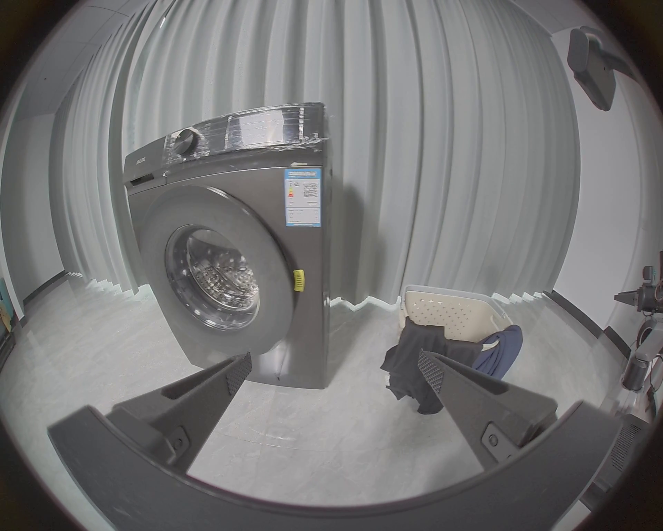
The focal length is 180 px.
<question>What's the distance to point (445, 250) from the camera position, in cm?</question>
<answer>99</answer>
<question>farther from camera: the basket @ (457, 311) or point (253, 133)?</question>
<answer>basket @ (457, 311)</answer>
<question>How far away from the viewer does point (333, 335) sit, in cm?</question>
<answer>88</answer>
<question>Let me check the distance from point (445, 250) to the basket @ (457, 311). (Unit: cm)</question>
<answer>50</answer>
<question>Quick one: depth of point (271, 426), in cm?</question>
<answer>45</answer>
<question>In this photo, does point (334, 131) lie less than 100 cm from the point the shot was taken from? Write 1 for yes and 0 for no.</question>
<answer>1</answer>
